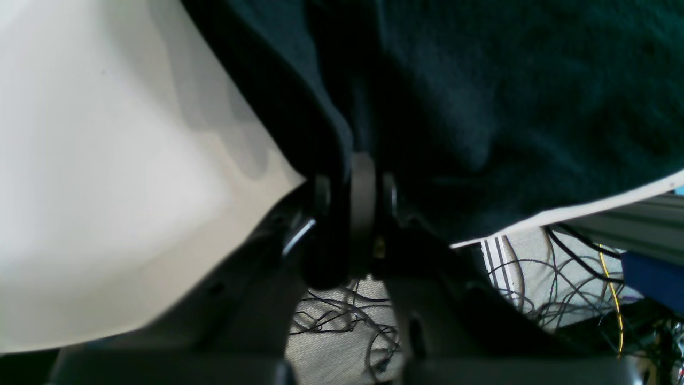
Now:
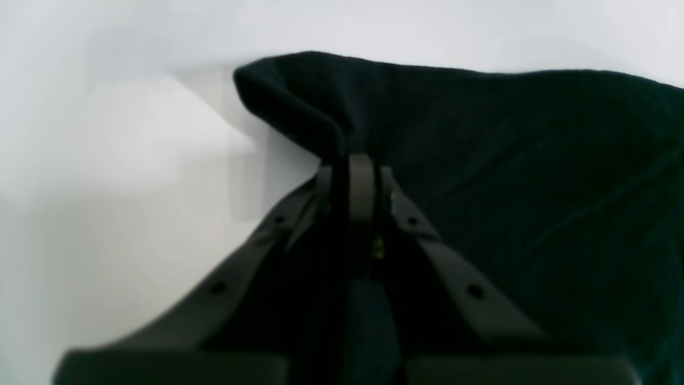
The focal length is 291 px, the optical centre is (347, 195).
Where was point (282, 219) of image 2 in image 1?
on the gripper
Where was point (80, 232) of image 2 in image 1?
out of view
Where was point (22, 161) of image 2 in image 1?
out of view
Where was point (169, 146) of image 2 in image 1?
out of view
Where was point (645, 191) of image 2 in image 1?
out of view
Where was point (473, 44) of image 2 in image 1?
out of view
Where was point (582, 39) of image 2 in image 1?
out of view
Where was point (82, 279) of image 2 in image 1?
out of view
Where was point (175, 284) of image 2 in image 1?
out of view
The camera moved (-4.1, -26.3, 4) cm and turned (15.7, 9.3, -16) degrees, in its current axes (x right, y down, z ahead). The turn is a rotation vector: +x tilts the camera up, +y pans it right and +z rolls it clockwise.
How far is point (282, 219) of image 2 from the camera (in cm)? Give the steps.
Match in image 1: it moves with the camera, so can't triangulate
Estimated depth ≈ 9.0 cm
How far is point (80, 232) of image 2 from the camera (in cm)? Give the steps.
Match in image 1: out of view, so can't triangulate
Estimated depth ≈ 12.1 cm
